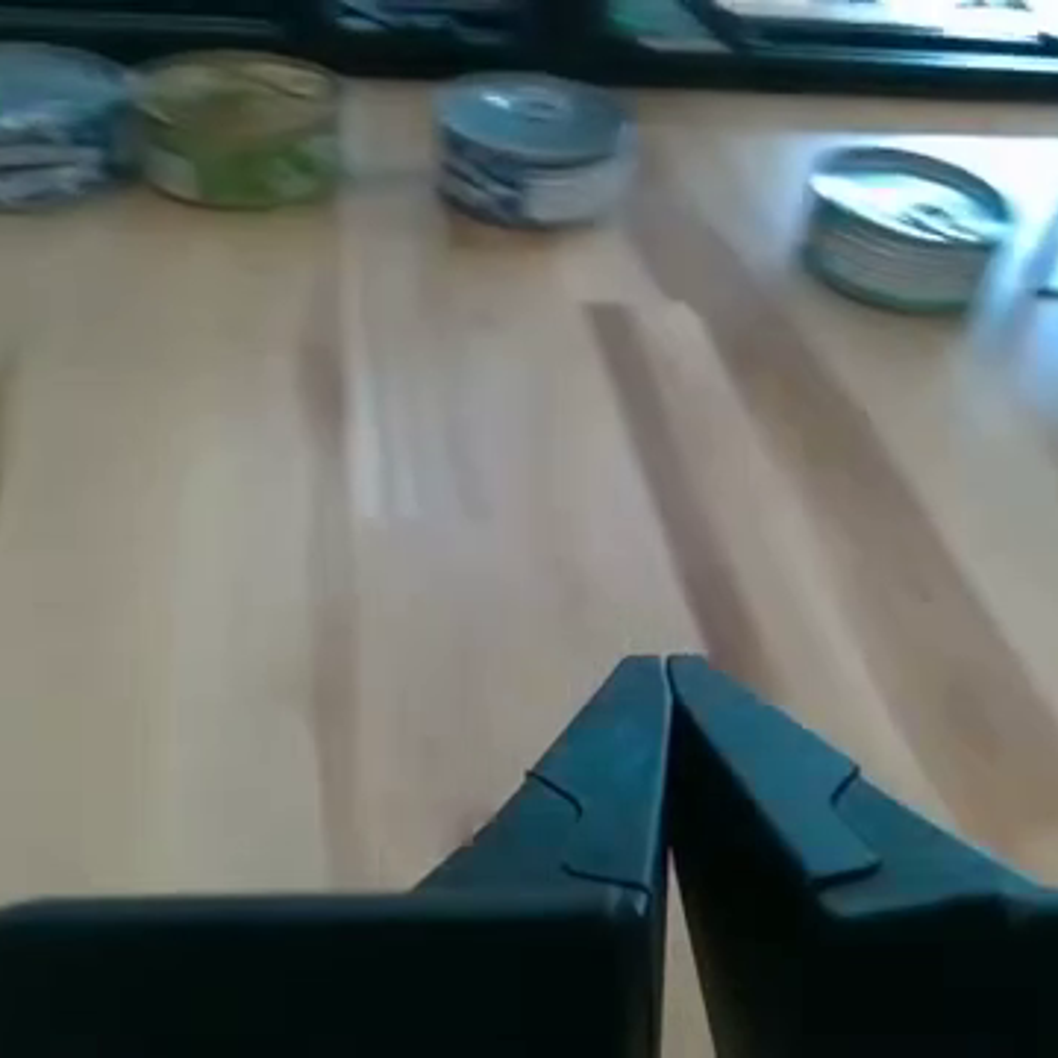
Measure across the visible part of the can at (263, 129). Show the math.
Real size ≈ 7.3 cm
Edges: (145, 129), (336, 129)
Apparent size = 336 - 145 = 191 px
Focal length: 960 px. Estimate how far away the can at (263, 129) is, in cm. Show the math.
Depth = focal length × real size / apparent size = 960 × 7.3 / 191 = 36.7 cm
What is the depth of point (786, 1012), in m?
0.064
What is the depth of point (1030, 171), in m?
0.513
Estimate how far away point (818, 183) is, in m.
0.392
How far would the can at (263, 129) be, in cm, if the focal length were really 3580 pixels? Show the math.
Depth = focal length × real size / apparent size = 3580 × 7.3 / 191 = 136.8 cm
